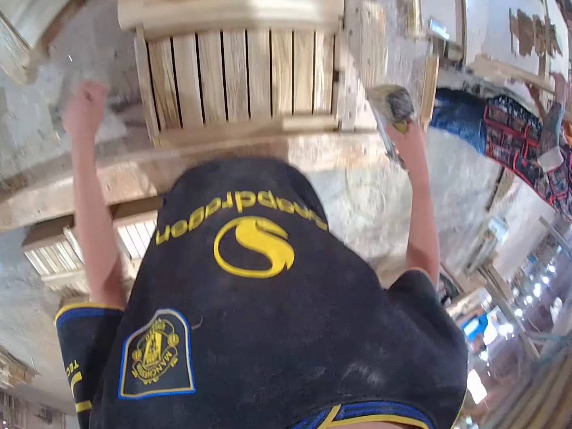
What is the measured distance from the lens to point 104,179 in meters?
0.467

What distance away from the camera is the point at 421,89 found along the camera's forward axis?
617 mm

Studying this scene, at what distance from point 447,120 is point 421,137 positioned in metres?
0.884

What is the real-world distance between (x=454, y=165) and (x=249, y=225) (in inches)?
96.92

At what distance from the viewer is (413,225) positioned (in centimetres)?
45.2

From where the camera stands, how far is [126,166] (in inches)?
18.61

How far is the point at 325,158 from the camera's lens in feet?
2.044

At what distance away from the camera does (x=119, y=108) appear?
1.370ft

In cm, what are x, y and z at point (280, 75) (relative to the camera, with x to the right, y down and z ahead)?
(-0.7, -30.7, 48.5)

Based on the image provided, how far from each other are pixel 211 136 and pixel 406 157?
16.69 inches

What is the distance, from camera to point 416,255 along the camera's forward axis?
43.5 cm

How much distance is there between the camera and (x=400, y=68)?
564 millimetres

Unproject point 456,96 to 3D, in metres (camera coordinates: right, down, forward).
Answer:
(0.963, -0.663, 1.026)

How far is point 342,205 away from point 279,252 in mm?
1670

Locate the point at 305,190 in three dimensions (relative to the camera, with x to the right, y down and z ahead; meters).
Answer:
(0.034, -0.042, 0.440)

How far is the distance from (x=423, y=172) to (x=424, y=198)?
2.09 inches

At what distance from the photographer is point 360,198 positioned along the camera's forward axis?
184.7 cm

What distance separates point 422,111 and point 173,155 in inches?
29.11
